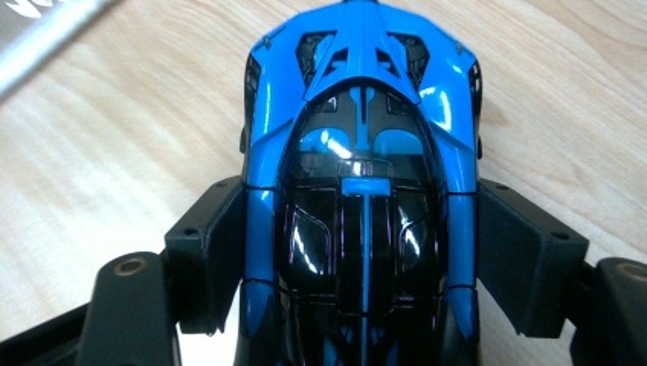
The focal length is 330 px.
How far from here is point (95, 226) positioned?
0.411 feet

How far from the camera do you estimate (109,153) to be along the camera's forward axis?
0.133 metres

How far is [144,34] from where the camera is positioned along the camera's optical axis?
147 millimetres

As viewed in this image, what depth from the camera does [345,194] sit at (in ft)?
0.253

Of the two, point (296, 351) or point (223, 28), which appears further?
point (223, 28)

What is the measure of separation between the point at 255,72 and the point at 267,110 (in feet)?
0.036

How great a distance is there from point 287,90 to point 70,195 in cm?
10.5

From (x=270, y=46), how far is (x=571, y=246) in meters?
0.081

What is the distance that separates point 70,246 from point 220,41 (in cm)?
10.1

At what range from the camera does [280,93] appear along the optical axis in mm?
84

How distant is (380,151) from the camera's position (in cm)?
8.0

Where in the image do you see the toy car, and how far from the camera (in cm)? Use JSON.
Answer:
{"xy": [362, 174], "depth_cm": 7.8}

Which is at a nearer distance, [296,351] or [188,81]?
[296,351]

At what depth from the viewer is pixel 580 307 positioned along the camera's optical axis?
0.063 m

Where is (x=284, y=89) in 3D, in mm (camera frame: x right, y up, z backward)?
(-10, 24, -84)

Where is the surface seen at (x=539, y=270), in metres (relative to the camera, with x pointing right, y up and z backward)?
(0.043, -0.018, -0.065)

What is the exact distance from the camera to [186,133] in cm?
13.3
